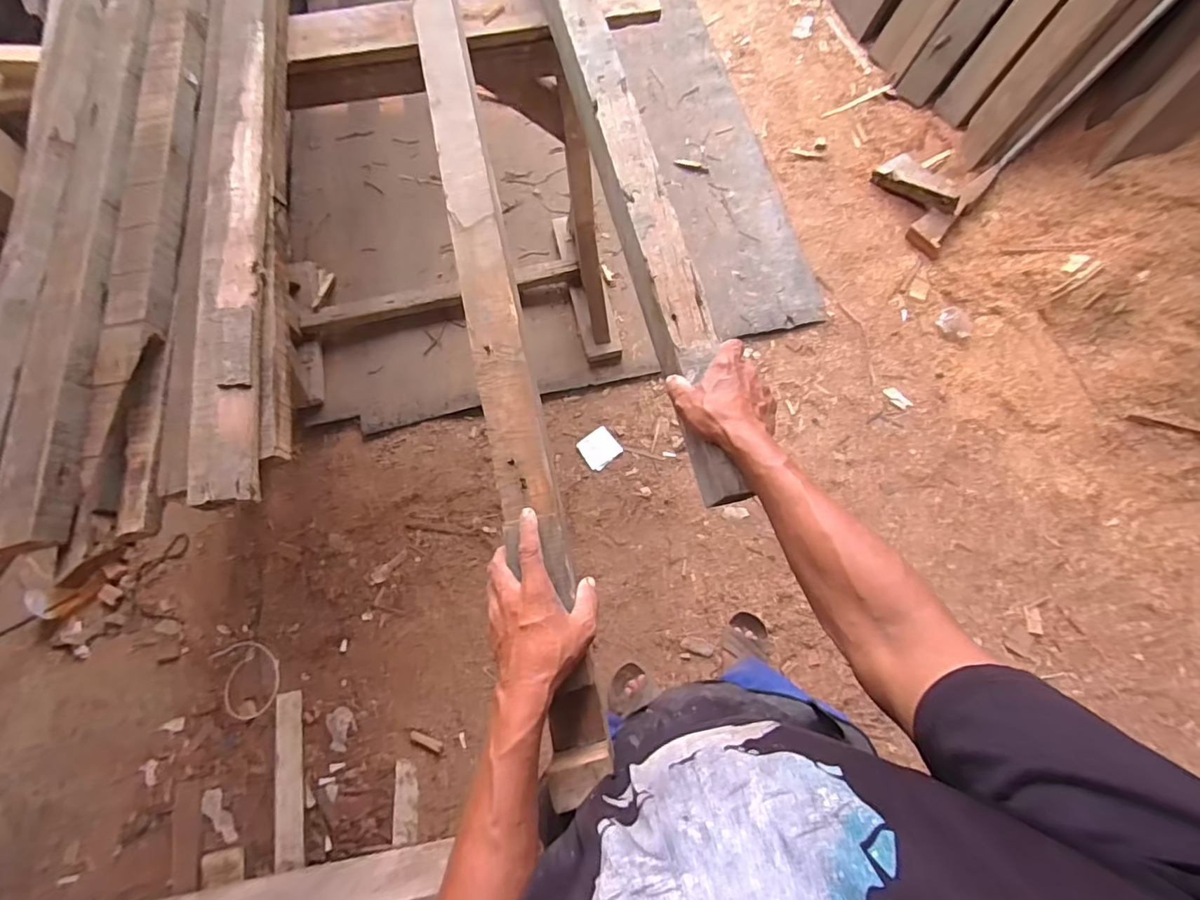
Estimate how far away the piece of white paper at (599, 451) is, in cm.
150.6
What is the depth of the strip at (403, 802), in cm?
127.6
